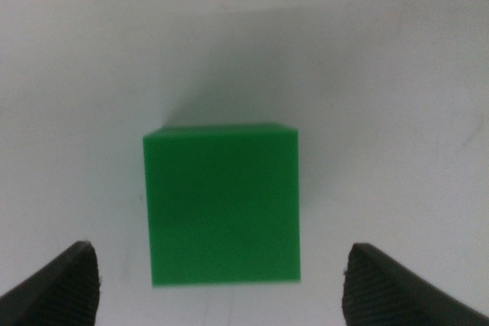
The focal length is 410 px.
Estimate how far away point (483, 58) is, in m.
0.17
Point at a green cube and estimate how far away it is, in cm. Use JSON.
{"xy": [221, 207], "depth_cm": 13.7}
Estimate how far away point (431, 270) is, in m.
0.19
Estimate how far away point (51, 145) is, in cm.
17.8
